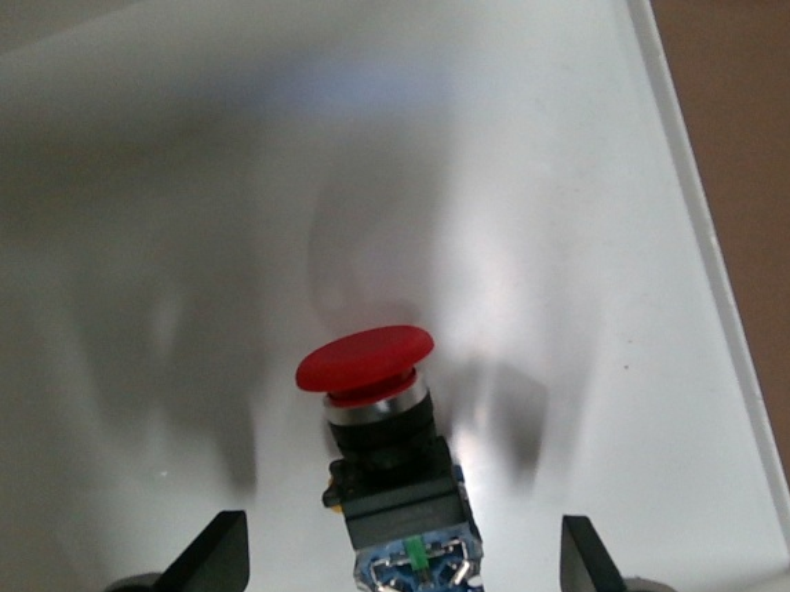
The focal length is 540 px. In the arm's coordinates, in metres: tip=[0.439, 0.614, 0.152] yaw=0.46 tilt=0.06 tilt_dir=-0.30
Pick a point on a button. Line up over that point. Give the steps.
Button: pixel (395, 457)
Going straight down, the gripper lands at: (409, 527)
Error right in the image ~ -0.002 m
Error up in the image ~ 0.029 m
Image right, in the arm's axes = (cos(yaw), sin(yaw)) = (cos(0.46), sin(0.46)) = (0.896, 0.444)
Image up, in the arm's axes = (-sin(yaw), cos(yaw)) = (-0.444, 0.896)
Move = error right * image right + error up * image up = -0.002 * (0.896, 0.444) + 0.029 * (-0.444, 0.896) = (-0.015, 0.025) m
Target = tip + move = (0.439, 0.614) + (-0.015, 0.025) = (0.424, 0.639) m
Length of the move = sqrt((-0.015)**2 + 0.025**2) = 0.029 m
Lined up to begin with (within 0.02 m)? 0.029 >= 0.02, so no
